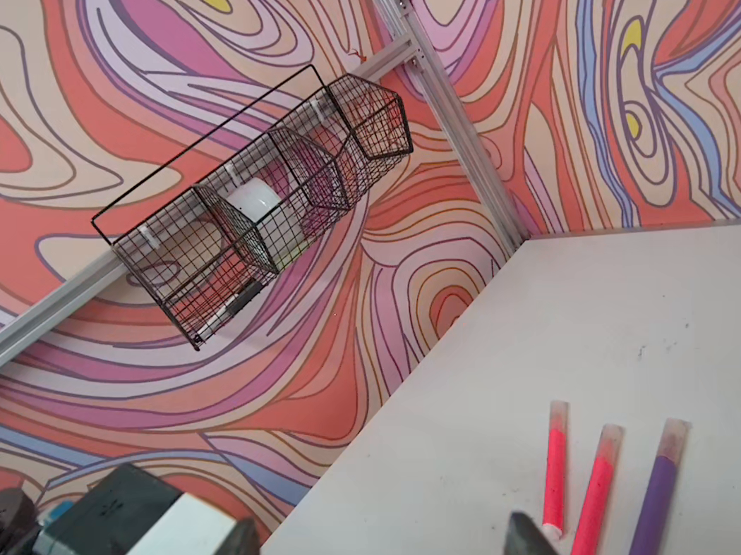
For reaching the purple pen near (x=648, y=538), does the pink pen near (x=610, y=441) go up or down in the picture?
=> down
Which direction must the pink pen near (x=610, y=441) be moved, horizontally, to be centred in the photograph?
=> left
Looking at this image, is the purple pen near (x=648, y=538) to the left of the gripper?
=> no
